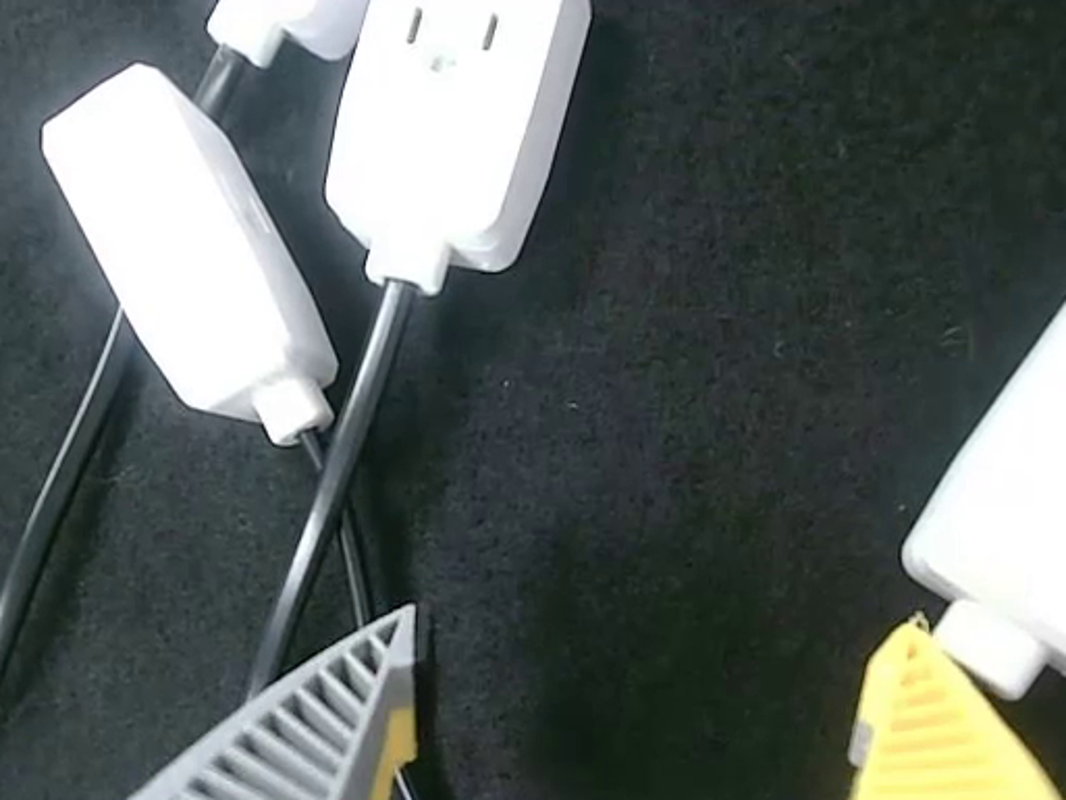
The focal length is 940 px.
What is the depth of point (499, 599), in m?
0.15
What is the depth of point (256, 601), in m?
0.16
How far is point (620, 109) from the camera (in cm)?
15.2
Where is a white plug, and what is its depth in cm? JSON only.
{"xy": [458, 92], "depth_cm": 13.8}
